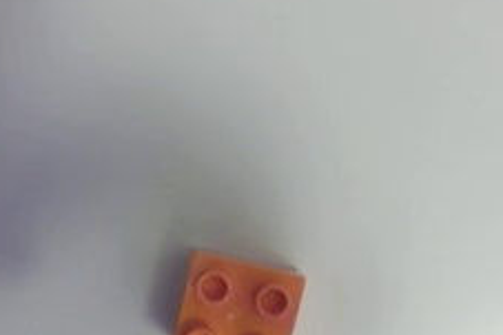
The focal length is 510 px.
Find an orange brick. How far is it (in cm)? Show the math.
Location: (238, 313)
Endpoints: (177, 304), (294, 330)
Size in pixels = sqrt((294 - 177)^2 + (330 - 304)^2) = 120 px
Actual size: about 3.3 cm
Distance from the camera = focal length * actual size / size in pixels = 510 * 3.3 / 120 = 14.0 cm
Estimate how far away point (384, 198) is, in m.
0.150
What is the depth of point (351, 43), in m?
0.150
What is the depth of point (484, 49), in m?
0.146
